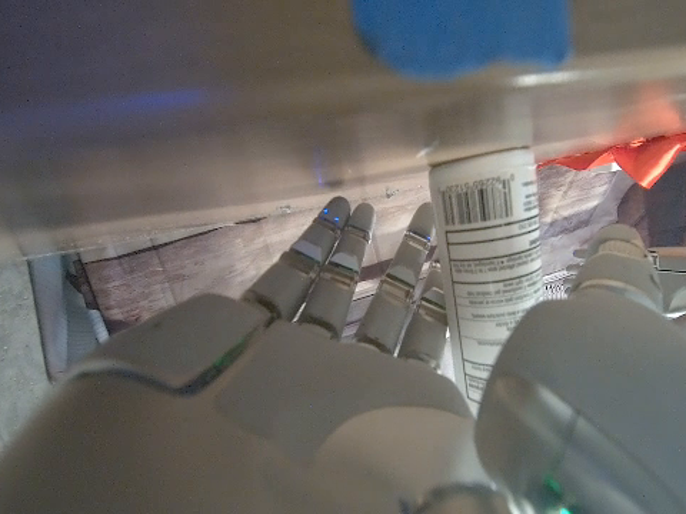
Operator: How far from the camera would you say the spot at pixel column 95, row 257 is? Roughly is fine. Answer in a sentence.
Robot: From the lens, the spot at pixel column 95, row 257 is about 0.72 metres away.
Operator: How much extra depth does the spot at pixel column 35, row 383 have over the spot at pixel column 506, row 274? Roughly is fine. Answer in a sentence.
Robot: The front-to-back separation from the spot at pixel column 506, row 274 back to the spot at pixel column 35, row 383 is 0.54 metres.
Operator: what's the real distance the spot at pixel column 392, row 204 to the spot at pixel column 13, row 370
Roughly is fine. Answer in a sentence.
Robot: The estimated distance from the spot at pixel column 13, row 370 to the spot at pixel column 392, row 204 is 0.75 metres.
